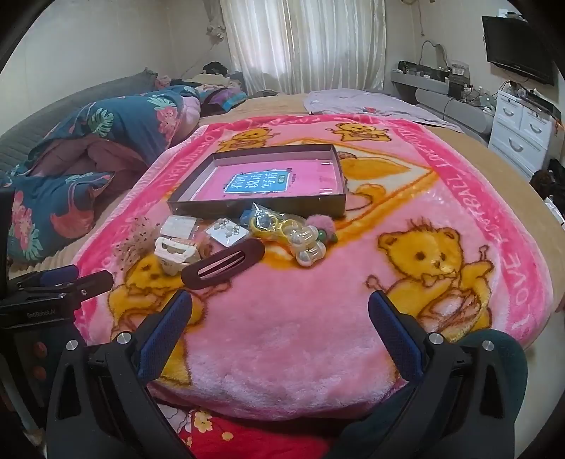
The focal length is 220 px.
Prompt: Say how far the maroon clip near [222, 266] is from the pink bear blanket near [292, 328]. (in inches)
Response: 4.2

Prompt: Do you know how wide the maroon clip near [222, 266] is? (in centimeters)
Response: 3.6

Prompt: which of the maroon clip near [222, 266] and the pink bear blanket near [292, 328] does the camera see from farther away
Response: maroon clip

